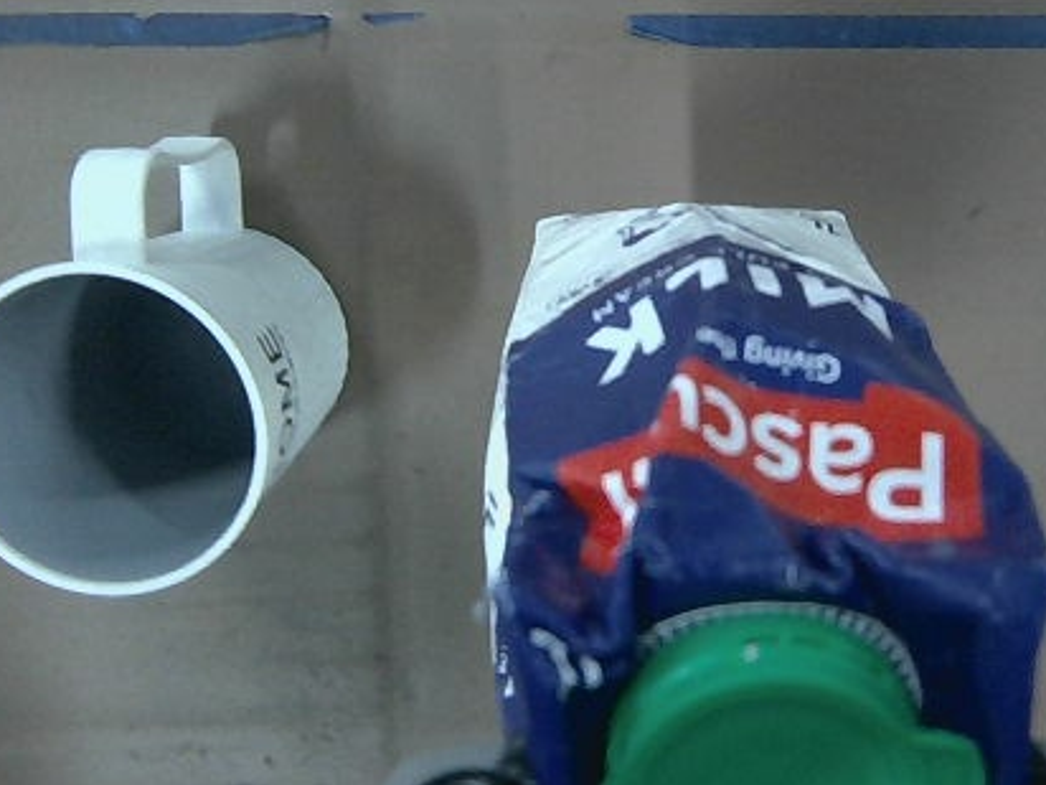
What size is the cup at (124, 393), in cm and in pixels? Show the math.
Real span ≈ 11.0 cm
Edges: (3, 558), (246, 229)
Span in the image = √((246 − 3)² + (558 − 229)²) = 409 px
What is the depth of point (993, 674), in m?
0.12
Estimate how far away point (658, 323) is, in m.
0.15
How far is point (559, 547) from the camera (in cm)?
12.3
